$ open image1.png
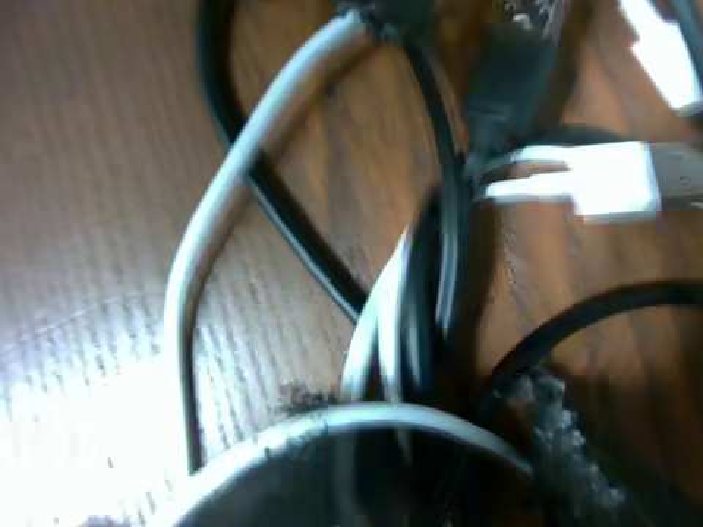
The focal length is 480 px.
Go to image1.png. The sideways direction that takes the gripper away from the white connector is left.
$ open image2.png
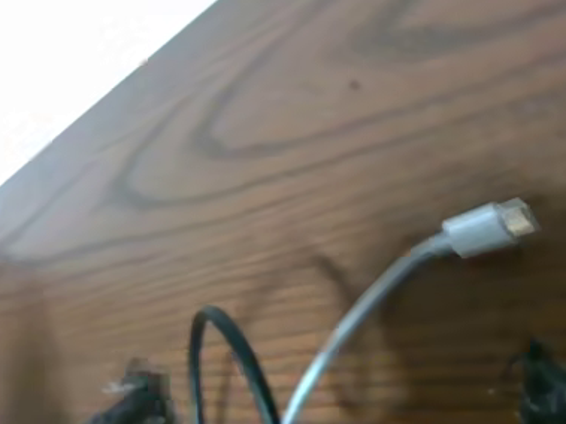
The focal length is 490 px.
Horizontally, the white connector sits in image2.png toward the right.
